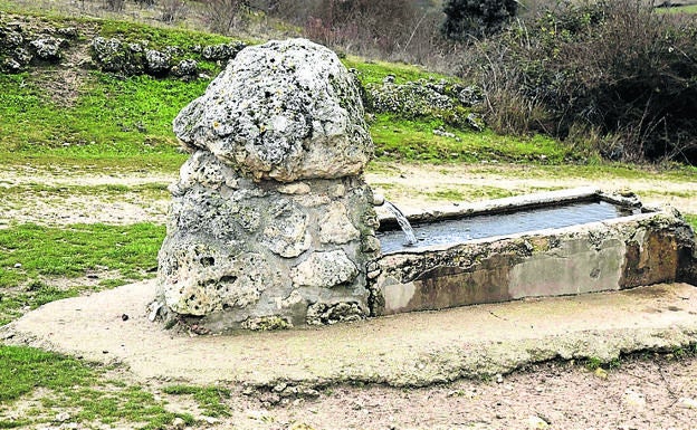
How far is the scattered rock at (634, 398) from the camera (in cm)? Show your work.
Edge pixels: (623, 399), (645, 399)
True size ~ 13.6 cm
Size in the image = 645 - 623 = 22 px
Focal length ~ 790 px
Distance = focal length * true size / size in the image = 790 * 13.6 / 22 = 488.4 cm
